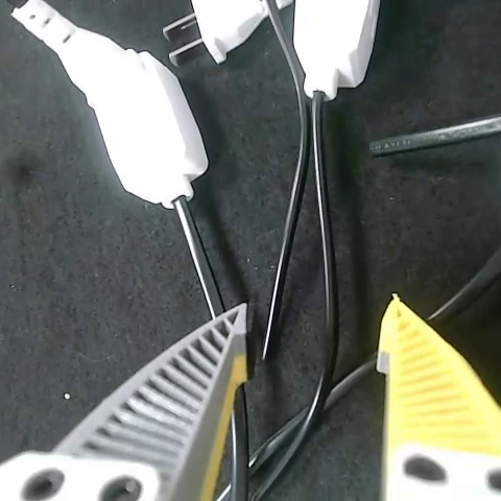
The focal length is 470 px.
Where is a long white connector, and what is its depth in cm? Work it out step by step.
Position in the image: (154, 146)
Opposite edges: (93, 109), (161, 65)
Apparent size = √((161 - 93)² + (109 - 65)²) = 81 px
Actual size ≈ 2.9 cm
Distance from the camera = focal length × actual size / apparent size = 470 × 2.9 / 81 = 16.8 cm
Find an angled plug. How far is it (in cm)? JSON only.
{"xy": [224, 21], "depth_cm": 16.7}
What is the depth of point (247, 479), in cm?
14.8
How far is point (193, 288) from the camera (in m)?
0.173
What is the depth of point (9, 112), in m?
0.231
